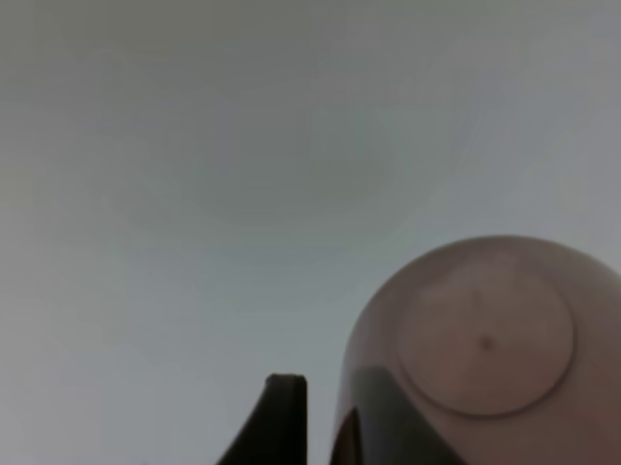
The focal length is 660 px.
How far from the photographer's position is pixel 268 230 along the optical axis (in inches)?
9.67

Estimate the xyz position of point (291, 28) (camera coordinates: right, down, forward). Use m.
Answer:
(-0.007, -0.071, 0.230)

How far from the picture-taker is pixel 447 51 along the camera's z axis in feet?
0.759

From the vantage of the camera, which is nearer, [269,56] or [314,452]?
[269,56]

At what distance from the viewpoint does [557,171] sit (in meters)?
0.239

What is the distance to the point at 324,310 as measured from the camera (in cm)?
25.1

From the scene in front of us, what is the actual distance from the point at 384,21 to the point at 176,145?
8.6 cm

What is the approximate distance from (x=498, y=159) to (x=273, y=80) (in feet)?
0.283

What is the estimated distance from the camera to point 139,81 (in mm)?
235

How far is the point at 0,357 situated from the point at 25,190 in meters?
0.067

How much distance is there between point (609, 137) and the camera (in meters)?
0.237

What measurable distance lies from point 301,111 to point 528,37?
0.083 metres

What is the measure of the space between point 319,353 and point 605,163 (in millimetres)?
127

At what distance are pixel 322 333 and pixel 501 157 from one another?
93mm

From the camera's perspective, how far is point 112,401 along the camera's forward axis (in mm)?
259

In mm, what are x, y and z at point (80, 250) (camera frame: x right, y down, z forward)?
(-86, 7, 248)

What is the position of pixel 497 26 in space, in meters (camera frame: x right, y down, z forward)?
(0.065, -0.071, 0.229)

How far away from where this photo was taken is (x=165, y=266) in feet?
0.817

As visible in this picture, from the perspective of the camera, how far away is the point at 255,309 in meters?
0.252

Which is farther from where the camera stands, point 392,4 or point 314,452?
point 314,452
